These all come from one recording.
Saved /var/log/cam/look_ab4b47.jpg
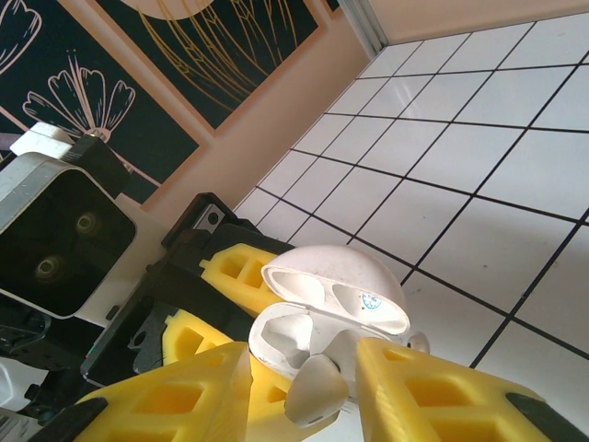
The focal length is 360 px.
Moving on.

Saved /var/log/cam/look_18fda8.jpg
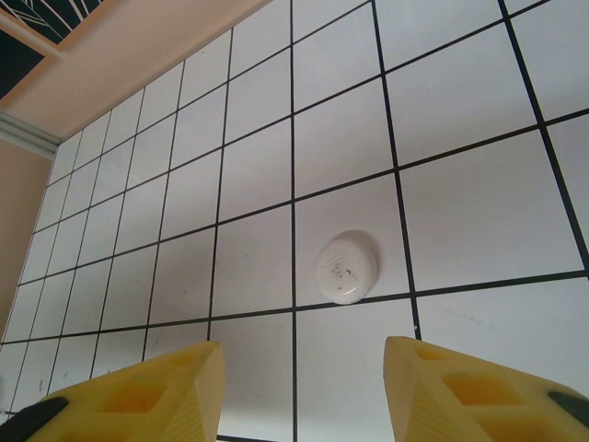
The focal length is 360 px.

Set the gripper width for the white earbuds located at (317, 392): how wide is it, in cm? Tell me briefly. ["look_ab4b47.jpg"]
Just about 1.4 centimeters.
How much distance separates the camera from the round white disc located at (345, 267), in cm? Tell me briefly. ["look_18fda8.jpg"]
Maybe 26.4 centimeters.
